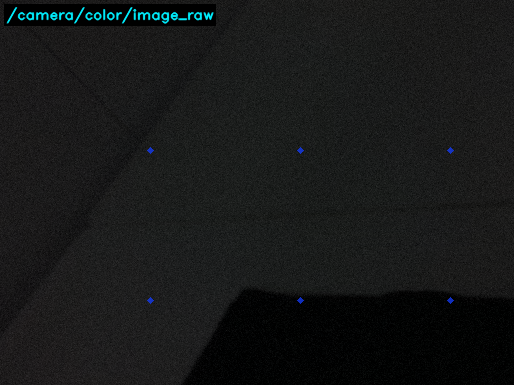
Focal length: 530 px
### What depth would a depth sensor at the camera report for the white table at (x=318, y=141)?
about 54.8 centimeters

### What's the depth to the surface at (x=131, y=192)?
about 74.9 centimeters

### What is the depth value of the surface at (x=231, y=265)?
about 49.2 centimeters

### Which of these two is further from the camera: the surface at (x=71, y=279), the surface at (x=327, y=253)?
the surface at (x=71, y=279)

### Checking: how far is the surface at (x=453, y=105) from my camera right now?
about 46.0 centimeters

